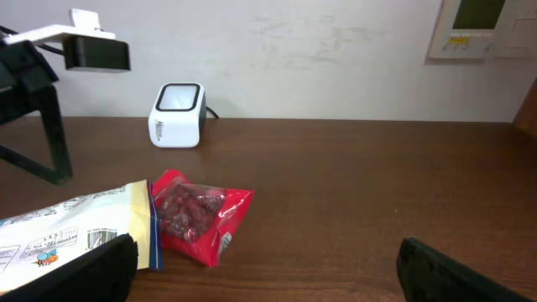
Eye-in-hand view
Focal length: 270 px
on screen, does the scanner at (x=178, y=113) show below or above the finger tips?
The scanner at (x=178, y=113) appears above the finger tips in the image.
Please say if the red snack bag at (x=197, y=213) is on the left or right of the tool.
That's left.
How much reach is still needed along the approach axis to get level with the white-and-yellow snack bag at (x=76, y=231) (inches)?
Approximately 4.6 inches.
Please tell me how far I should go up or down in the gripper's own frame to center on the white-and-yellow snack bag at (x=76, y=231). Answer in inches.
It's 3.7 inches down.
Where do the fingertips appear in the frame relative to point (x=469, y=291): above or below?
The fingertips appear above point (x=469, y=291) in the frame.
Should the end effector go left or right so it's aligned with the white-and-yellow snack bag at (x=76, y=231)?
From what I can see, left.
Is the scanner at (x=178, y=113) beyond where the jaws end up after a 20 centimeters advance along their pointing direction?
yes
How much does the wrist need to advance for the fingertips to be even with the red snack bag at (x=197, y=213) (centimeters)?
Looks like 16.8 centimeters.
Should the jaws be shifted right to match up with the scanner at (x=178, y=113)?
no
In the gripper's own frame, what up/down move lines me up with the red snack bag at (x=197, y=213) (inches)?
Shift 4.5 inches down.
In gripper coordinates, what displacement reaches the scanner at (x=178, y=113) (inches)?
The gripper should go 6.2 inches left, 2.8 inches down and 15.4 inches forward.
